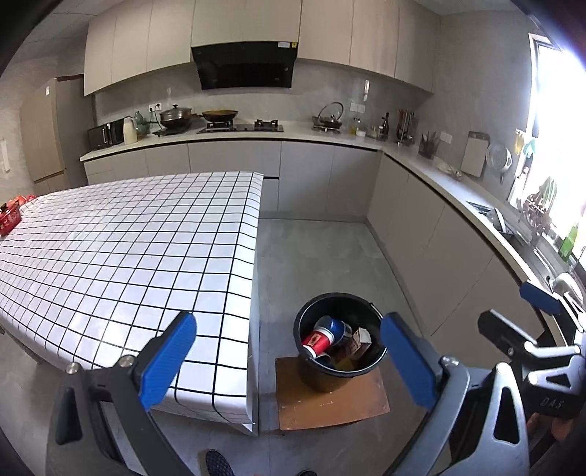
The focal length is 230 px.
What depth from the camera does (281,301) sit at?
53.98 inches

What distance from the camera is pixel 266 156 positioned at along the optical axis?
1.689 metres

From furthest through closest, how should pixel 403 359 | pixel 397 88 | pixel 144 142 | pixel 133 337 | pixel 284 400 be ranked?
pixel 397 88 > pixel 144 142 > pixel 284 400 > pixel 133 337 > pixel 403 359

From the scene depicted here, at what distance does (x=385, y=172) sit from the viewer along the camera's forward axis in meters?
1.650

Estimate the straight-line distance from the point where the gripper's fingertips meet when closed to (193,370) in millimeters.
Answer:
177

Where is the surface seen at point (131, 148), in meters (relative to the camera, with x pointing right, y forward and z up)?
(-1.374, 1.501, 0.901)

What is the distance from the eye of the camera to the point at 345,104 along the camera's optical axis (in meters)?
1.851

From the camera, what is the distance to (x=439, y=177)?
1158mm

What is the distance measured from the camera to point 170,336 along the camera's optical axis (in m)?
0.084

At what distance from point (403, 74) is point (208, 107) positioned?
188.1 centimetres

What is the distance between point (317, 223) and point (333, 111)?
1161 millimetres

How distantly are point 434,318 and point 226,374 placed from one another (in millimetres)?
1283

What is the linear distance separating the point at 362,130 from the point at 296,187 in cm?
92.0

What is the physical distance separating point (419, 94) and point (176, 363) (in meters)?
2.699

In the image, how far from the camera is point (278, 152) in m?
1.671

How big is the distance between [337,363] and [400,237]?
122.2 centimetres

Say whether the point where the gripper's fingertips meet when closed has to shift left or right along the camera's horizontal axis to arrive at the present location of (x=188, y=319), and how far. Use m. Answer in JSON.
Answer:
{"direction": "left", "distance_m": 0.048}

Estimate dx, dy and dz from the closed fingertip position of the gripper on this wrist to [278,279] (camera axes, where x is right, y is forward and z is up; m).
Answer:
(-0.049, 1.390, -0.166)

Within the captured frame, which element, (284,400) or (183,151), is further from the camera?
(183,151)

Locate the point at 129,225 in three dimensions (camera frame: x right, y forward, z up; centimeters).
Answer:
(-37.6, 44.3, 5.9)

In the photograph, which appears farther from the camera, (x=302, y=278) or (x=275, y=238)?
(x=275, y=238)

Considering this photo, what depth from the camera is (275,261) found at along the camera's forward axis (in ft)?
5.416

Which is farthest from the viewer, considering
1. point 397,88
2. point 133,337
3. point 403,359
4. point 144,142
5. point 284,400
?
point 397,88

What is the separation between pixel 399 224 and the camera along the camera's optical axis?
1.487 metres

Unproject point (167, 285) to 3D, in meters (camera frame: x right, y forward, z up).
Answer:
(-0.188, 0.319, -0.057)

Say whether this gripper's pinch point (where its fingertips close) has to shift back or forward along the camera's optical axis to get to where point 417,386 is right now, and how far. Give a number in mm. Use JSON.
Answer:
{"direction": "back", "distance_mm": 65}
